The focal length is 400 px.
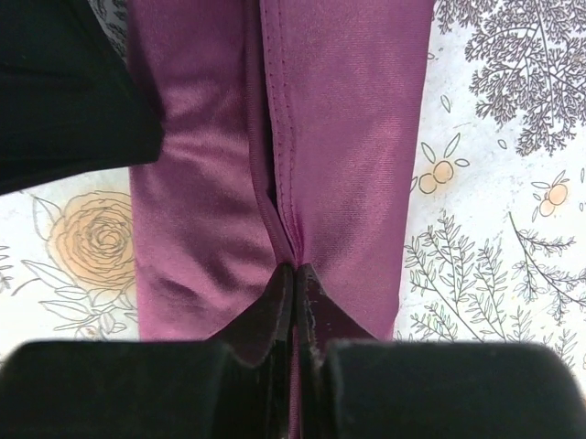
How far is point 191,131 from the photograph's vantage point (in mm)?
138

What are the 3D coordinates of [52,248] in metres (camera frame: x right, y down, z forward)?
(-0.088, 0.011, 0.144)

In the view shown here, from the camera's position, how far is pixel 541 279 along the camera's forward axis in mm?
192

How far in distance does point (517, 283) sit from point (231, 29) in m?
0.171

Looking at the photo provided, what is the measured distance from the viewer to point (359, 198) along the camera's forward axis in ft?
0.495

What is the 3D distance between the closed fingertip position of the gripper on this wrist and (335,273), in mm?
18

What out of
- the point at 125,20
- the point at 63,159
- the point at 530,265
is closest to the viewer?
the point at 63,159

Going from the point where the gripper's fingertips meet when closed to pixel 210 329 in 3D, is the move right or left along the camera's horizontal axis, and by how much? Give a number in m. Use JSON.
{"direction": "left", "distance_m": 0.035}

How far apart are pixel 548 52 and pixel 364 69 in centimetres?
8.0

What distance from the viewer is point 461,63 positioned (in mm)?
152

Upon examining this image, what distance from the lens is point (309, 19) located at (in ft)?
0.441

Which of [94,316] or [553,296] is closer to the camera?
[94,316]

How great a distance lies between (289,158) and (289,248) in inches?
1.28

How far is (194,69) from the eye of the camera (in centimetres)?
13.3

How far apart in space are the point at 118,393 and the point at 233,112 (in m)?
0.120

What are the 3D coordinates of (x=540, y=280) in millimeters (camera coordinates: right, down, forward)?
(122, 30, 192)

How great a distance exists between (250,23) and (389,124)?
6.0 centimetres

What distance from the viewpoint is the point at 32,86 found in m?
0.087

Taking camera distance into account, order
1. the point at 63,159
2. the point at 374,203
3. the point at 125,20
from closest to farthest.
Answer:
1. the point at 63,159
2. the point at 125,20
3. the point at 374,203

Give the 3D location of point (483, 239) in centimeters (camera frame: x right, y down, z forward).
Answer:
(8.7, 0.9, 17.8)

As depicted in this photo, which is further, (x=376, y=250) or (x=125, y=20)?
(x=376, y=250)

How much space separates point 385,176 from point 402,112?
25 millimetres

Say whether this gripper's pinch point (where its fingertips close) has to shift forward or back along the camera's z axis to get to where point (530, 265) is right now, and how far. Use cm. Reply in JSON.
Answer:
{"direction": "forward", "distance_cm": 3.9}

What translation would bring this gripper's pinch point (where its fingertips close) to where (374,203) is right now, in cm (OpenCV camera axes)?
(3.0, -2.6, 0.4)

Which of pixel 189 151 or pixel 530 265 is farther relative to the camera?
pixel 530 265

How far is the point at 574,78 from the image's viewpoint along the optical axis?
0.163 meters

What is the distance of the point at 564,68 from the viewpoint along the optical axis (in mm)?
160
